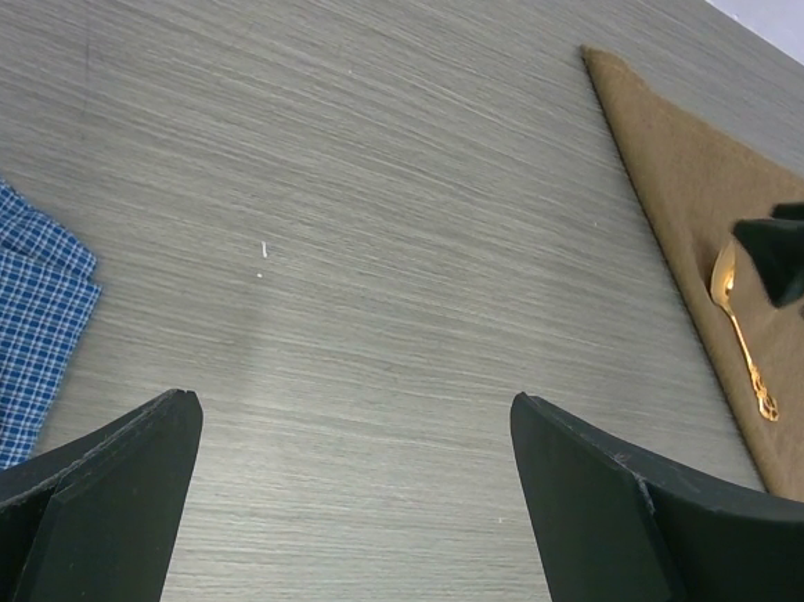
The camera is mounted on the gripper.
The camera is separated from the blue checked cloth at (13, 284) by 287 millimeters.
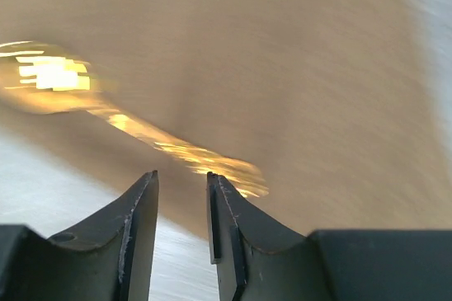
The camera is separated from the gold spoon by 242 millimeters.
